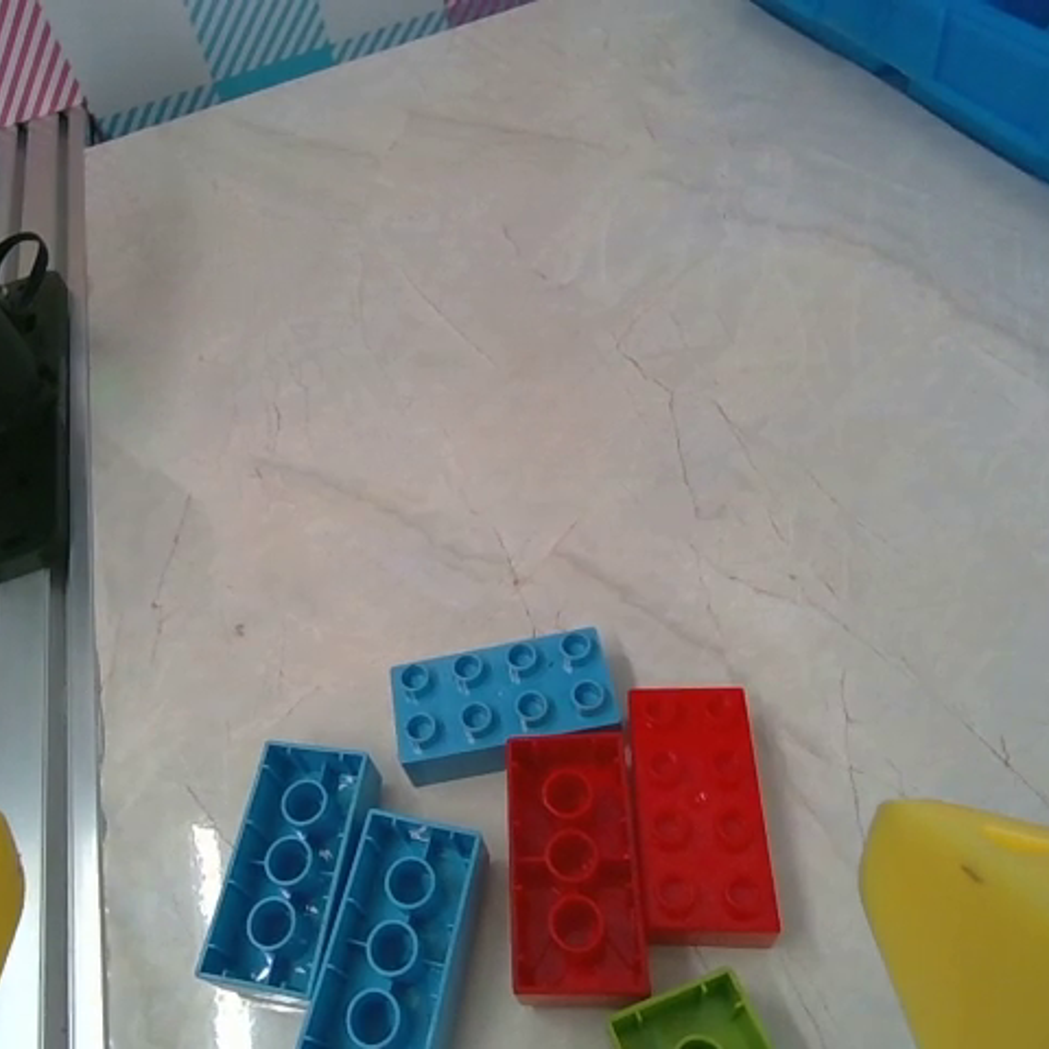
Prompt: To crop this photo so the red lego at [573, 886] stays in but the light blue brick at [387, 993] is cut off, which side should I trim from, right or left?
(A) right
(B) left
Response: (B)

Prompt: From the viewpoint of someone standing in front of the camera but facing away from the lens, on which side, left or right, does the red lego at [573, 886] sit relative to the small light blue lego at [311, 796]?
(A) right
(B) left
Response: (A)

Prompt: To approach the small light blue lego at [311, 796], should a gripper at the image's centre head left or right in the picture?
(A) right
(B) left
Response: (B)

